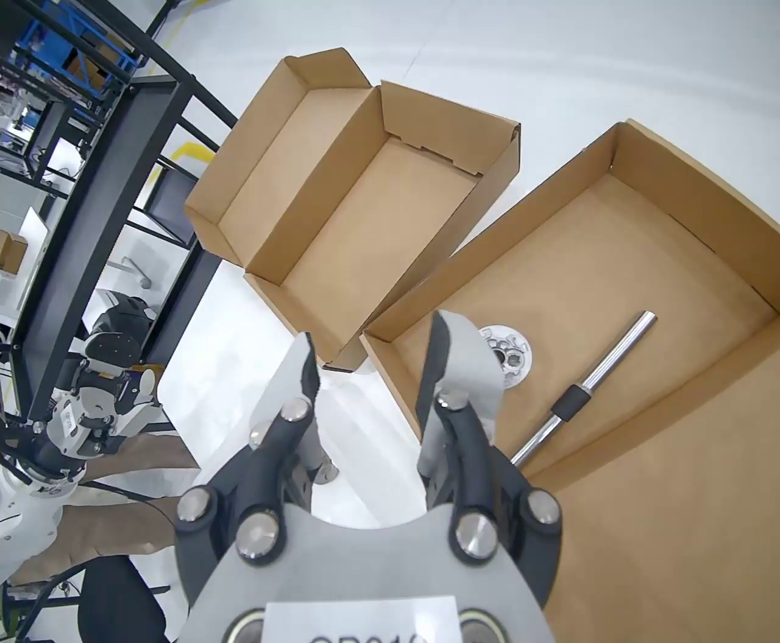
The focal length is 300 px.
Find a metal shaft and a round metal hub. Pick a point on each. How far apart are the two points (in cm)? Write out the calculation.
Metal shaft: pixel (586, 390), depth ≈ 26.2 cm
Round metal hub: pixel (508, 358), depth ≈ 26.9 cm
Gap across the image ≈ 7.6 cm
Depth gap = 26.9 - 26.2 = 0.7 cm
Straight-line distance = √(gap across the image² + depth gap²) = √(7.6² + 0.7²) = 7.6 cm
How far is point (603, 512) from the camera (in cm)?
20.0
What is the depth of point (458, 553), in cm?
5.5
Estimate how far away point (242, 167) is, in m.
0.53
